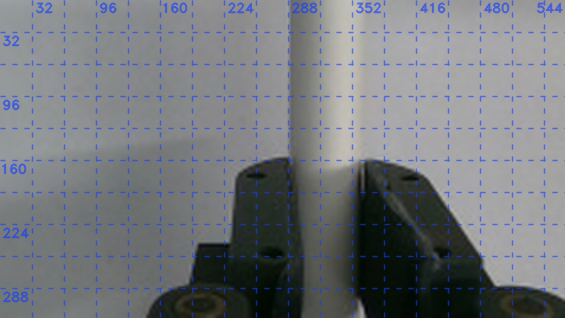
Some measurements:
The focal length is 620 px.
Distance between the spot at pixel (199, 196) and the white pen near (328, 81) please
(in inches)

2.1 inches

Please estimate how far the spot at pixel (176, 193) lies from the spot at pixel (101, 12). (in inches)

1.6 inches

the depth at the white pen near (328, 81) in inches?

3.5 inches

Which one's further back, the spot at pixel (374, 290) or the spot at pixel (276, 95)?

The spot at pixel (276, 95)

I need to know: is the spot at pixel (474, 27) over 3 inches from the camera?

Yes

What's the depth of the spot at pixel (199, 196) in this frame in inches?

5.2 inches

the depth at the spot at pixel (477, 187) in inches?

6.8 inches

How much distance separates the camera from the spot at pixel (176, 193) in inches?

5.1 inches

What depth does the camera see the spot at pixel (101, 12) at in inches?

5.2 inches

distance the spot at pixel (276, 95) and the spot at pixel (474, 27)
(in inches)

2.9 inches

